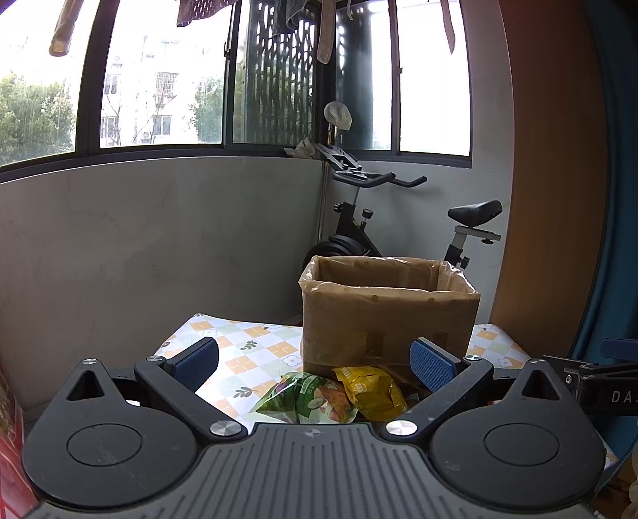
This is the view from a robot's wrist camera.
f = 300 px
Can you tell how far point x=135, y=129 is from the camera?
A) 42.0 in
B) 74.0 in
A
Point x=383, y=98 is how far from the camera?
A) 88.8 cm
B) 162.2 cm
B
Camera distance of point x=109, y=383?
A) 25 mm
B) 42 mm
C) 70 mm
C
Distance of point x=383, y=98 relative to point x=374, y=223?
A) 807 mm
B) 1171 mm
A
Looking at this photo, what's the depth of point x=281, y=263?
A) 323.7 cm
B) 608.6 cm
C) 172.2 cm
C
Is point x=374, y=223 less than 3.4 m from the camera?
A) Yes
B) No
A
